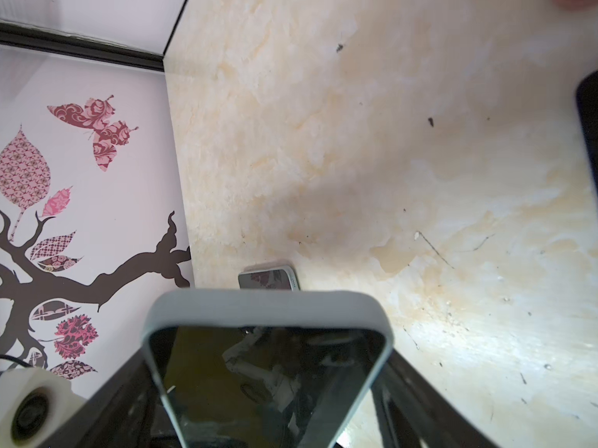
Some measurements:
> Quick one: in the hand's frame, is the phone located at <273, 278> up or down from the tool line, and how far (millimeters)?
160mm down
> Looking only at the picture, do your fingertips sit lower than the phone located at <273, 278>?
yes
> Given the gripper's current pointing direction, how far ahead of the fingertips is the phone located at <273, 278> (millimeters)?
225mm
